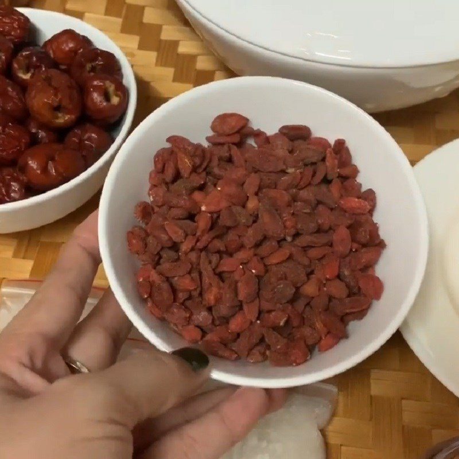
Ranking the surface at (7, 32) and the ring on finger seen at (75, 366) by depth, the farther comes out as the surface at (7, 32).
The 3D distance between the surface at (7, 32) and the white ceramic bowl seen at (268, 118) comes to 119 millimeters.
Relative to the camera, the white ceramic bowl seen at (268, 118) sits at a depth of 328 millimeters.
